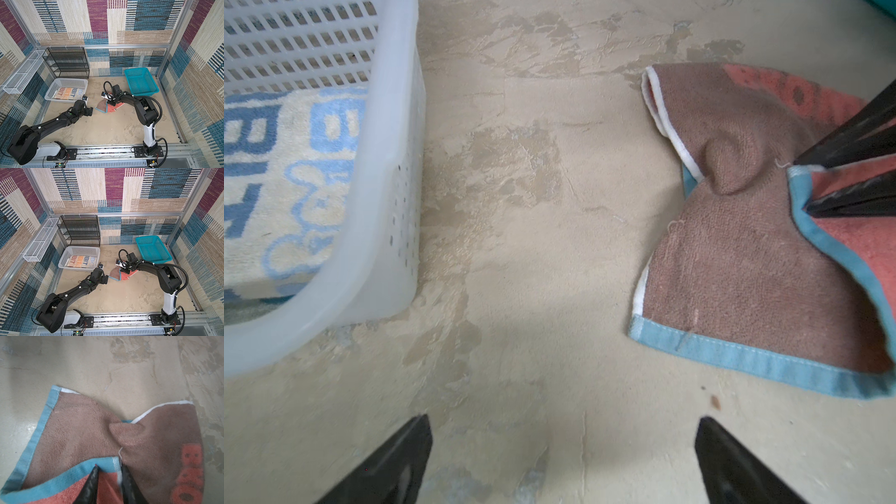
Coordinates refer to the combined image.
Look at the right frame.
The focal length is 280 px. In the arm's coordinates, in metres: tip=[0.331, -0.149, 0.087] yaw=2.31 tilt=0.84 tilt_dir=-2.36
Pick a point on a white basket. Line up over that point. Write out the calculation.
White basket: at (384, 217)
Going straight down, the gripper lands at: (565, 387)
Gap right in the picture: about -0.059 m
Gap up in the picture: about 0.055 m
Picture right, in the arm's axes = (cos(yaw), sin(yaw)) = (cos(2.31), sin(2.31)) = (-0.674, 0.739)
Picture up, in the arm's axes = (-sin(yaw), cos(yaw)) = (-0.739, -0.674)
Move = gap right * picture right + gap up * picture up = -0.059 * (-0.674, 0.739) + 0.055 * (-0.739, -0.674) = (-0.001, -0.081) m
New position = tip + move = (0.331, -0.149) + (-0.001, -0.081) = (0.330, -0.230) m
Length of the move = sqrt((-0.001)^2 + (-0.081)^2) = 0.081 m
Already lined up (within 0.02 m)? 0.081 >= 0.02, so no
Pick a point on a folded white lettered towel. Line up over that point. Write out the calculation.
Folded white lettered towel: at (262, 187)
Going straight down, the gripper lands at: (565, 387)
Gap right in the picture: about -0.177 m
Gap up in the picture: about 0.103 m
Picture right, in the arm's axes = (cos(yaw), sin(yaw)) = (cos(2.31), sin(2.31)) = (-0.674, 0.739)
Picture up, in the arm's axes = (-sin(yaw), cos(yaw)) = (-0.739, -0.674)
Move = gap right * picture right + gap up * picture up = -0.177 * (-0.674, 0.739) + 0.103 * (-0.739, -0.674) = (0.043, -0.200) m
New position = tip + move = (0.331, -0.149) + (0.043, -0.200) = (0.374, -0.349) m
Length of the move = sqrt(0.043^2 + (-0.200)^2) = 0.205 m
Already lined up (within 0.02 m)? 0.205 >= 0.02, so no
